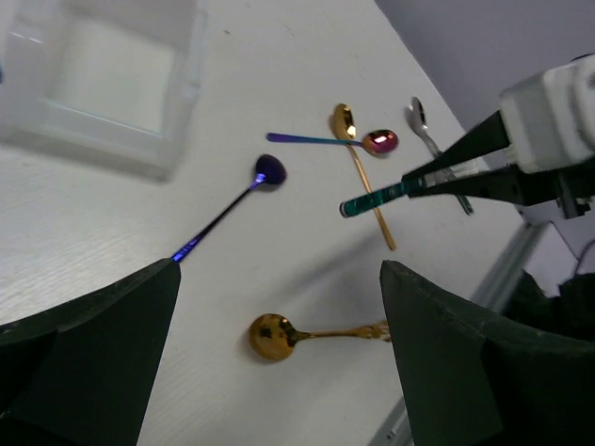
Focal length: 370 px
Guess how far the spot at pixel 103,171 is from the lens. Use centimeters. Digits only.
32.4
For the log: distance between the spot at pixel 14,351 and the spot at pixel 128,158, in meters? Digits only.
0.310
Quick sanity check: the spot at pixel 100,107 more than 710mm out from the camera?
No
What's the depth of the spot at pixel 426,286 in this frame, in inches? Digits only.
4.4
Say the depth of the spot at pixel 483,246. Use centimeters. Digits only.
59.9
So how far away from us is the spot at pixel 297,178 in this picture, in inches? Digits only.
17.4
